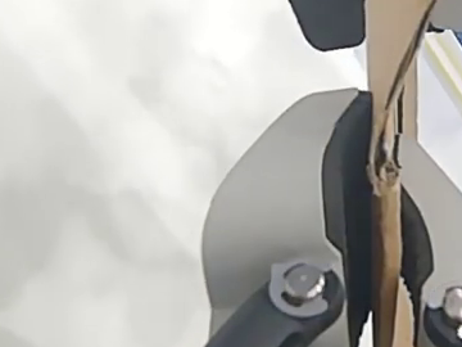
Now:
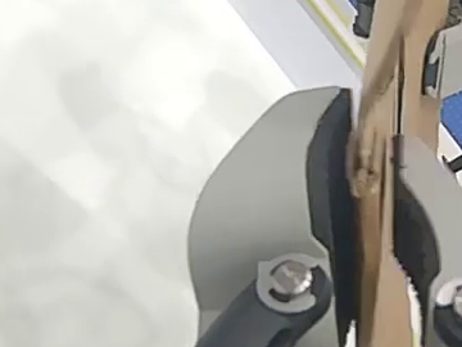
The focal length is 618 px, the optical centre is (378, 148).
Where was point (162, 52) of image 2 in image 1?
out of view
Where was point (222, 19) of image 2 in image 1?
out of view
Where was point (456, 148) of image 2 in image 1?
out of view
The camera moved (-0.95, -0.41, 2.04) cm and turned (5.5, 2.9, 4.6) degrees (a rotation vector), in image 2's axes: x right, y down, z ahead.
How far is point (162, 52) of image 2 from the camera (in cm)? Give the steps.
Match in image 1: out of view, so can't triangulate
Depth ≈ 45.9 cm
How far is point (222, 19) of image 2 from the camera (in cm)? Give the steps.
Match in image 1: out of view, so can't triangulate
Depth ≈ 58.6 cm
